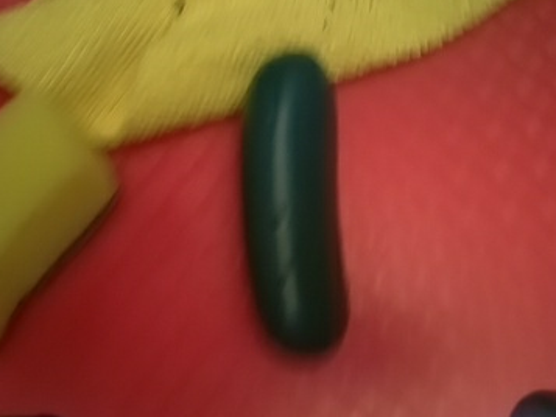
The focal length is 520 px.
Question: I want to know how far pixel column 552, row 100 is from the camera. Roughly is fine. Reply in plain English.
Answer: Roughly 19 cm from the viewpoint.

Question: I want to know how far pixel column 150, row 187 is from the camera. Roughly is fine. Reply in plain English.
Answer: Roughly 18 cm from the viewpoint.

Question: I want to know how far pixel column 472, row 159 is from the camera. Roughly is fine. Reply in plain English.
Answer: Roughly 19 cm from the viewpoint.

